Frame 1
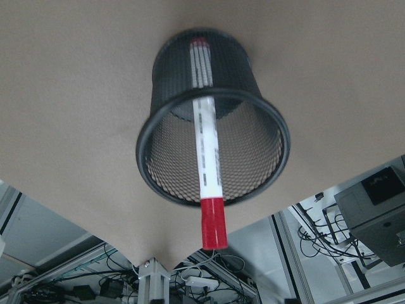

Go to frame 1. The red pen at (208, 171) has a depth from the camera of 18.3 cm.
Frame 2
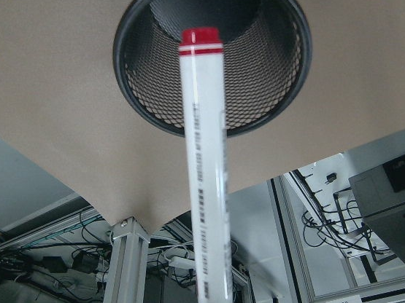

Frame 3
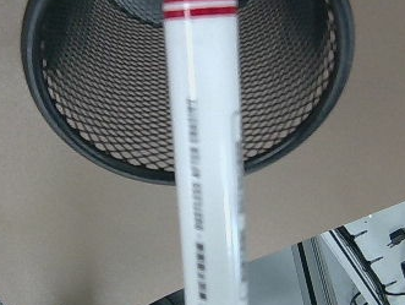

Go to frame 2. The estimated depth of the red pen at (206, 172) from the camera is 11.0 cm.
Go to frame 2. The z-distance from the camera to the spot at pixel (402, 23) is 25.8 cm.
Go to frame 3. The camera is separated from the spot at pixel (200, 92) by 10.2 cm.
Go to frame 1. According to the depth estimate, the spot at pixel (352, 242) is 167.7 cm from the camera.
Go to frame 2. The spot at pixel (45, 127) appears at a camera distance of 31.7 cm.
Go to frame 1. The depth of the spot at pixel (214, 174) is 18.3 cm.
